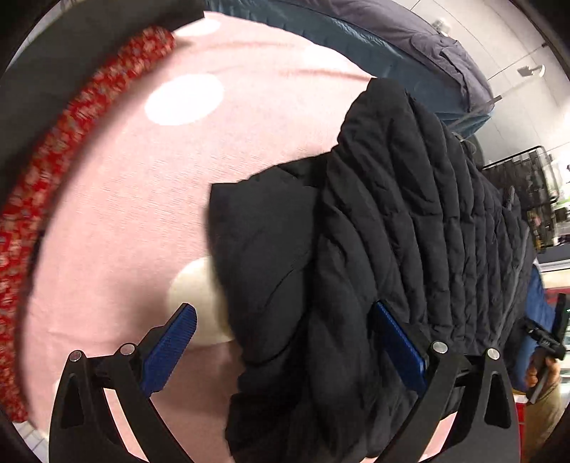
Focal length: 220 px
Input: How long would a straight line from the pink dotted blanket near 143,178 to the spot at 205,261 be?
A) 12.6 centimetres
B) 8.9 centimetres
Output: B
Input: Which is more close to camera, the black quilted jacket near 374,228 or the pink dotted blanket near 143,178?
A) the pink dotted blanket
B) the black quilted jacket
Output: B
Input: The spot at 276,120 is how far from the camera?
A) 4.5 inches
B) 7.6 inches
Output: B
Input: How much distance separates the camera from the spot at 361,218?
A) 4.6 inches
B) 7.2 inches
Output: A
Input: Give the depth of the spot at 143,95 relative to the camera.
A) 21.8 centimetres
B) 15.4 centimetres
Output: B
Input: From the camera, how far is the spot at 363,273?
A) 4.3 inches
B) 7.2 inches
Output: A
